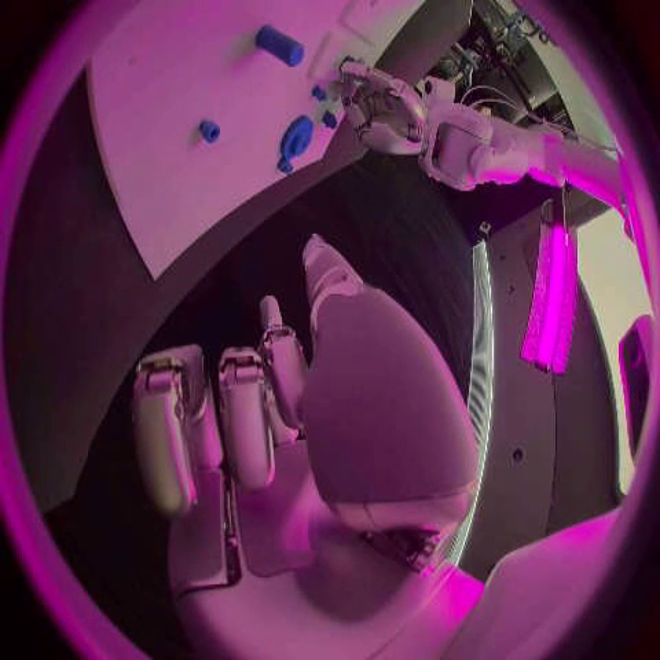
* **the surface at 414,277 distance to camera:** 1.126 metres
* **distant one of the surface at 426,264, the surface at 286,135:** the surface at 426,264
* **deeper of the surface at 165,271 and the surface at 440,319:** the surface at 440,319
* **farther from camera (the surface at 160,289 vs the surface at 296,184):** the surface at 296,184
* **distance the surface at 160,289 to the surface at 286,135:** 0.245 metres
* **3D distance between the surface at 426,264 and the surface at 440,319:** 0.349 metres
